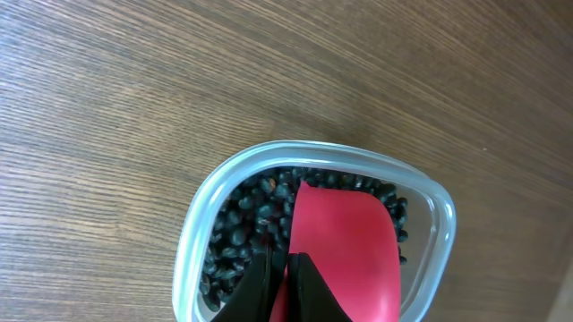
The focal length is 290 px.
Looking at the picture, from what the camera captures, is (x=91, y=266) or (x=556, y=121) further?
(x=556, y=121)

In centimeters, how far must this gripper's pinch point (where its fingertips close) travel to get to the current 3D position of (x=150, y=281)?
13.9

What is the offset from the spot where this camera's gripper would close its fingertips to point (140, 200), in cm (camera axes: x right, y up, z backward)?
(-8.9, 1.0, -8.4)

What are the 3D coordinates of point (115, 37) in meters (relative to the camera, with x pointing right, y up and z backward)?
(-0.092, 0.068, -0.158)

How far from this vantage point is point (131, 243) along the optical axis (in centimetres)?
18.2

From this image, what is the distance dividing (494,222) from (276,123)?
28.2 cm

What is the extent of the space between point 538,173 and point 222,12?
0.377 metres

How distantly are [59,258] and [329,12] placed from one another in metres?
0.230

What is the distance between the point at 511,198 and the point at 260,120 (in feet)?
0.998

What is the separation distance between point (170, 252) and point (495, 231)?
0.339m

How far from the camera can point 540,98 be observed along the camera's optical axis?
0.301 metres

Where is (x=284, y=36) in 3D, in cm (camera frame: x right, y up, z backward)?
(0.0, 8.2, -19.1)

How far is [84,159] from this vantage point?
16.4cm

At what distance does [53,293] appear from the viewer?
0.565 ft

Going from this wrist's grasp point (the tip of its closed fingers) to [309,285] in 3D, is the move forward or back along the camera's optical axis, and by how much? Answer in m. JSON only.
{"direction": "back", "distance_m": 0.026}

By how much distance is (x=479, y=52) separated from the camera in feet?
0.842

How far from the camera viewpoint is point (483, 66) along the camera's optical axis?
0.262m

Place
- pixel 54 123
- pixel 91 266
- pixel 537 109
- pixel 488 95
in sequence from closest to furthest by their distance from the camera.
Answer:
pixel 54 123
pixel 91 266
pixel 488 95
pixel 537 109

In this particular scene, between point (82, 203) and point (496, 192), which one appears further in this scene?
point (496, 192)

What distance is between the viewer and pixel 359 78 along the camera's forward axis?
0.218m

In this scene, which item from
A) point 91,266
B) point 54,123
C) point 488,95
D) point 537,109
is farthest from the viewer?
point 537,109

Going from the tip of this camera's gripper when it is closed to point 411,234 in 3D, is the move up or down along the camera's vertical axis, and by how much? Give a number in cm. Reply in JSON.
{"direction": "down", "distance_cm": 3.5}

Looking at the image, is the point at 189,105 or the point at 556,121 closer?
the point at 189,105

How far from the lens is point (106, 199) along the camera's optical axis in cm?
17.2

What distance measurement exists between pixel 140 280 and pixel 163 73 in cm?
13.3

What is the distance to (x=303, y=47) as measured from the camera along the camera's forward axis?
0.197 m

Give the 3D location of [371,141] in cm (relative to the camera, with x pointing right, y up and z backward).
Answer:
(7.1, 1.5, -23.4)
